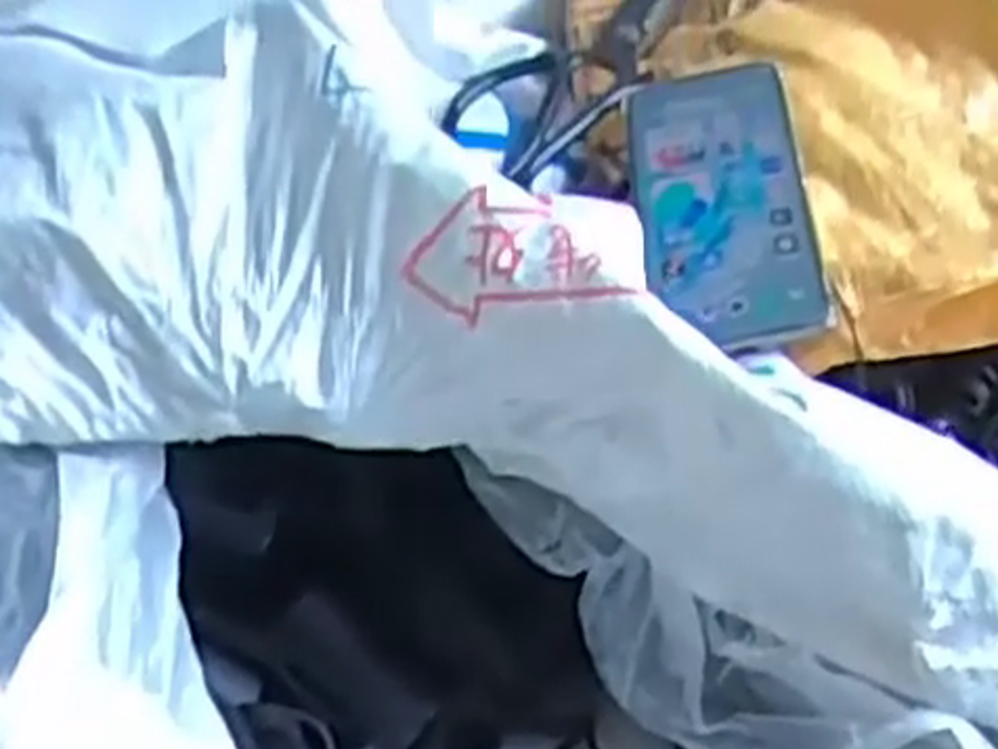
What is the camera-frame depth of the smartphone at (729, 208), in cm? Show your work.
Edge pixels: (691, 75), (750, 350)
True span across the line of sight ≈ 12.2 cm
Span in the image = √((750 − 691)² + (350 − 75)²) = 281 px
Focal length ≈ 1450 px
Distance from the camera = focal length × true span / span in the image = 1450 × 12.2 / 281 = 63.0 cm
